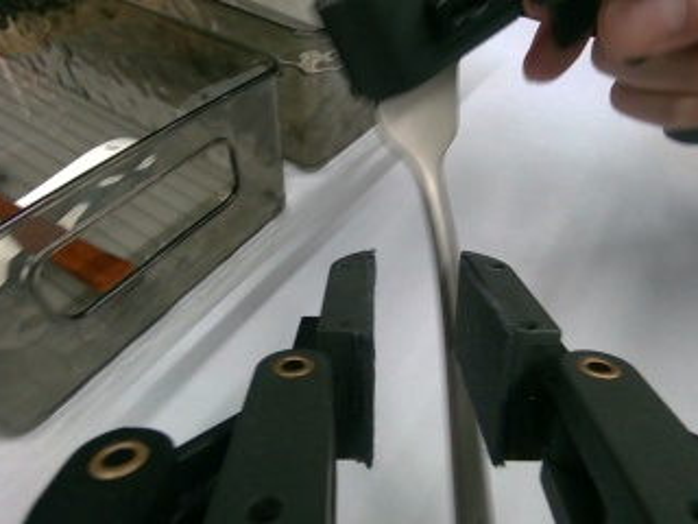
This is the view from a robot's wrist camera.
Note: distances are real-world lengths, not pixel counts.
Query: how far away is point (282, 374) from point (123, 215)
Result: Roughly 7.7 in
Query: Give me the depth of point (81, 60).
Result: Roughly 10.8 in
Query: Is point (282, 374) more remote from the camera than point (123, 215)? (Y/N)
Result: N
Query: which one is more distant point (118, 38) or point (99, 79)
Result: Point (99, 79)
Query: how far away is point (380, 496) from the camera in this shot
Result: Roughly 6.2 in
Query: Estimate the camera's range to point (537, 348).
Result: Roughly 2.9 in
